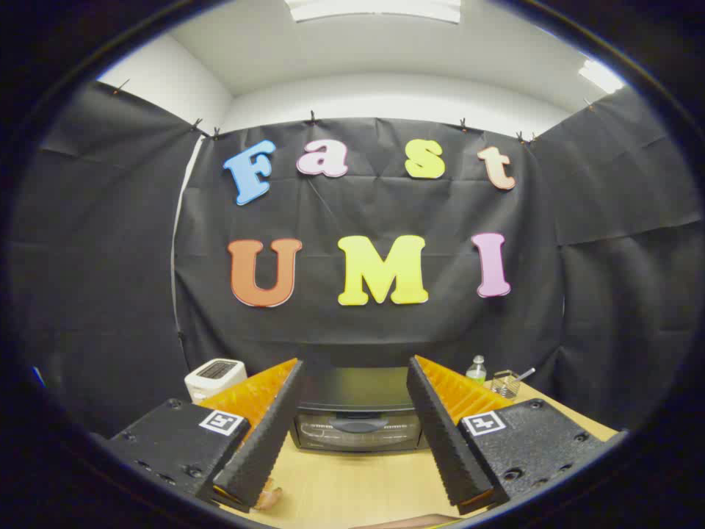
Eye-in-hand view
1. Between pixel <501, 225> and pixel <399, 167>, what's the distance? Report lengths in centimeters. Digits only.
56
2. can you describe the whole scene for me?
a wide fisheye camera looks out between two black and orange gripper jaws with small black and white markers on them. ahead is a light wooden table with a dark boxy object in the middle, a white appliance to the left, and a small bottle to the right. black cloth hangs around the space, with big colorful letters on it reading "fast umi".
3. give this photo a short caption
robot gripper facing colorful letters on black cloth
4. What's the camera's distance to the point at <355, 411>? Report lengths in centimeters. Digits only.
35
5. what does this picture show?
a fisheye view past two gripper fingers toward a light wooden table, with colorful letters on a black curtain behind it.
